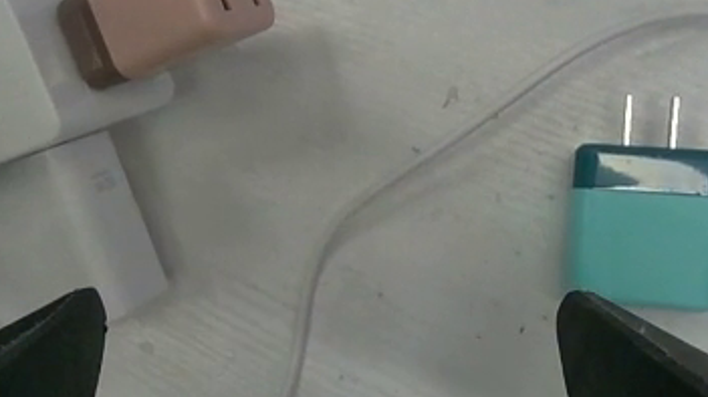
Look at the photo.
Horizontal move in the image needed to bring the pinkish-brown plug at (192, 1) to the teal square plug at (650, 204): right.
the on-screen vertical direction for getting the teal square plug at (650, 204) to the pinkish-brown plug at (192, 1) is up
